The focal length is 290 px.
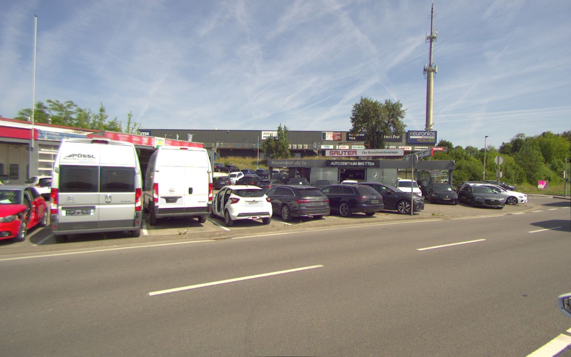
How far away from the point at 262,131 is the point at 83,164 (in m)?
69.5

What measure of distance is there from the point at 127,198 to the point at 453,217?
13.4 metres

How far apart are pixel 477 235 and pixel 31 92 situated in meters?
27.3

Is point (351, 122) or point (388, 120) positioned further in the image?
point (388, 120)

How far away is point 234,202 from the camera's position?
10.6m

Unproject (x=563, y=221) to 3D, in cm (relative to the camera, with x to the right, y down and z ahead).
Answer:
(1173, 168, 1246)

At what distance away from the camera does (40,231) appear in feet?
28.3

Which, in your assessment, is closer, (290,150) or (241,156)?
(241,156)

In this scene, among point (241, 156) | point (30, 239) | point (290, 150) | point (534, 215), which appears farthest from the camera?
point (290, 150)

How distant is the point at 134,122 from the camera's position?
44.6 meters

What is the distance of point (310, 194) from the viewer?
11.8 metres

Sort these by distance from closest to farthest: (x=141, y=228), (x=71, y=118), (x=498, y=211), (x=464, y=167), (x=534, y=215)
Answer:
1. (x=141, y=228)
2. (x=534, y=215)
3. (x=498, y=211)
4. (x=71, y=118)
5. (x=464, y=167)

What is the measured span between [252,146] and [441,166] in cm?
5403

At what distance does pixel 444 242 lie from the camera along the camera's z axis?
24.8ft

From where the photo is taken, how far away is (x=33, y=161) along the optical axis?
20.8 metres

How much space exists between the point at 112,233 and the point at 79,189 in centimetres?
177

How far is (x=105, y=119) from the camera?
4220cm

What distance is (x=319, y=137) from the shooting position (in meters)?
74.8

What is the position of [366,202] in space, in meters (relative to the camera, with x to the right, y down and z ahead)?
(3.49, 0.92, 12.90)

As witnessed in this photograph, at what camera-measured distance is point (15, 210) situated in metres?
7.91

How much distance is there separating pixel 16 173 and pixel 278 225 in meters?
26.5

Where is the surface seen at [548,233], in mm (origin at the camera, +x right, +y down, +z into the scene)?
(8216, 1611, 9230)

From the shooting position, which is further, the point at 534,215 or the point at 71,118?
the point at 71,118
